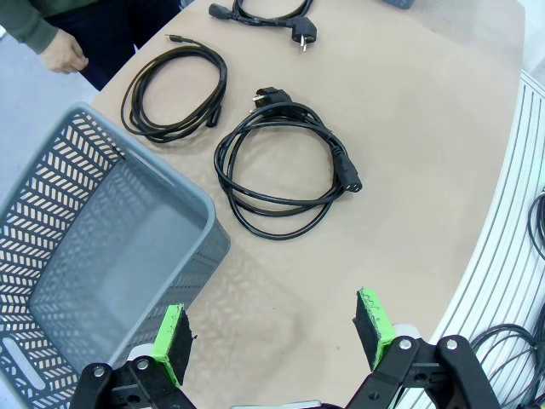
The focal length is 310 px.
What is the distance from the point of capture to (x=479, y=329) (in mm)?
451

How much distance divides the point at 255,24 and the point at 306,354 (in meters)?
0.478

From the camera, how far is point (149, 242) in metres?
0.355

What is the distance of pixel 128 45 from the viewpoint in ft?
2.114

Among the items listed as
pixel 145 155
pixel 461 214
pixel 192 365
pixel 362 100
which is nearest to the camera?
pixel 145 155

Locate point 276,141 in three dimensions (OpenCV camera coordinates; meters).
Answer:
(-0.003, -0.099, 0.378)

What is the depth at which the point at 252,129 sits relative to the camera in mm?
365

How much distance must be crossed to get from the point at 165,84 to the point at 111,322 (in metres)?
0.341

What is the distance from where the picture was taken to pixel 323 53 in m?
0.410

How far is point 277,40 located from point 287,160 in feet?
0.685

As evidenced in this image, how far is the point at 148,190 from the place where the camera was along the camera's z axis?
0.368 m

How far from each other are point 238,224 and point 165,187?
0.342 ft

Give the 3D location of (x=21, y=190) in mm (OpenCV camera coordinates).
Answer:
(-285, -33, 255)

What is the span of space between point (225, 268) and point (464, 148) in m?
0.361

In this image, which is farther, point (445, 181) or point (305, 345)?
point (445, 181)

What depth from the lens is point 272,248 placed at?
0.349 meters

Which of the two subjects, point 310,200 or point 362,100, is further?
point 362,100

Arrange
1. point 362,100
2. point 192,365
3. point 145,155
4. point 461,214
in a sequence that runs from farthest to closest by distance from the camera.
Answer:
point 362,100
point 461,214
point 192,365
point 145,155

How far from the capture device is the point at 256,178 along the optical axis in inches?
14.50

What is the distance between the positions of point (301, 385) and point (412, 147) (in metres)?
0.326

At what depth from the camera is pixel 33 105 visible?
1311 mm

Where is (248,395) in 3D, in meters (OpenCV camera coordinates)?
(-0.035, 0.201, 0.313)

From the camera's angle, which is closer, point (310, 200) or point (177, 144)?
point (310, 200)
